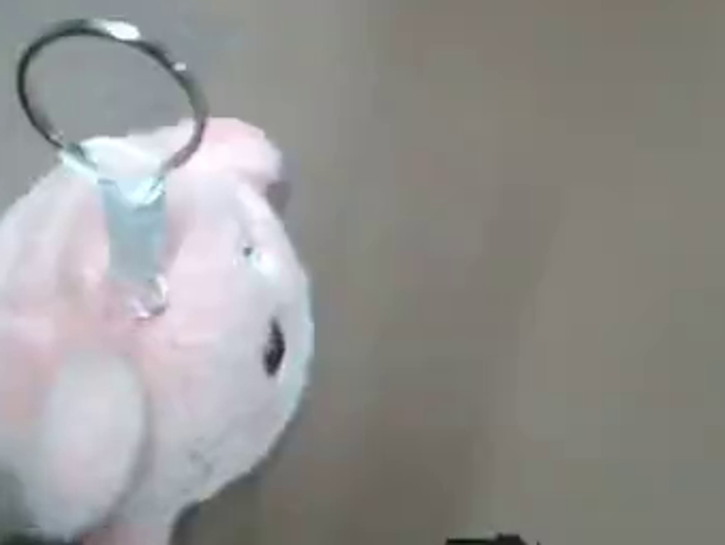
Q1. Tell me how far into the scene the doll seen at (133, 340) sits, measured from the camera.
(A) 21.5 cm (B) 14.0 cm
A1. B

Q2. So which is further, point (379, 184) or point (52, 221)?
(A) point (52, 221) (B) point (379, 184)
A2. B

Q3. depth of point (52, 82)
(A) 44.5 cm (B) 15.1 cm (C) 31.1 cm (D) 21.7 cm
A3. D

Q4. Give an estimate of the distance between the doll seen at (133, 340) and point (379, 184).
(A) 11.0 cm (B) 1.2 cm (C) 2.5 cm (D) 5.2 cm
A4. A

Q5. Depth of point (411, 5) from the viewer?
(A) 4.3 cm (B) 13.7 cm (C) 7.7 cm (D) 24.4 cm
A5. D

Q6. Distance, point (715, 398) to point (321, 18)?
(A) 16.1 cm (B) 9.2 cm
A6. A

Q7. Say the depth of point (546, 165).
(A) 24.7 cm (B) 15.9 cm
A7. A

